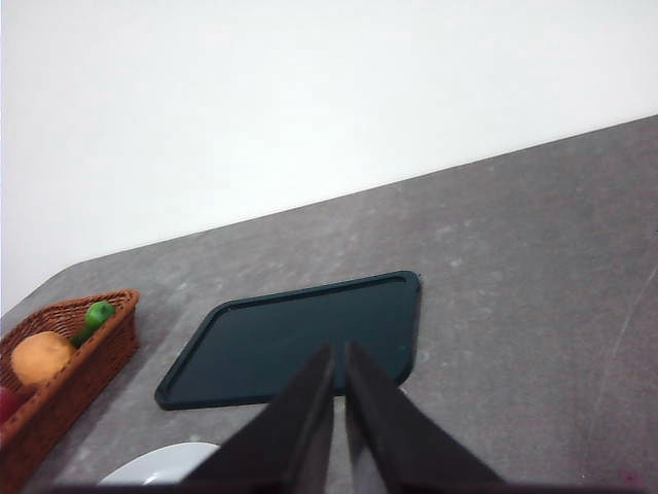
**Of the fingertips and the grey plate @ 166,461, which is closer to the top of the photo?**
the fingertips

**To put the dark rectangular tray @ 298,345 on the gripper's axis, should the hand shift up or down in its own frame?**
down

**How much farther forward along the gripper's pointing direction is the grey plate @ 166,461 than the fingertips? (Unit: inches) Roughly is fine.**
~7 in

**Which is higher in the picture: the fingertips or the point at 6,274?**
the point at 6,274

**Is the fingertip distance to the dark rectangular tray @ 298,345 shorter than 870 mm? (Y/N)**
Y

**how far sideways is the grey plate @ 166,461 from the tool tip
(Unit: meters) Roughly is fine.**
0.14 m to the left

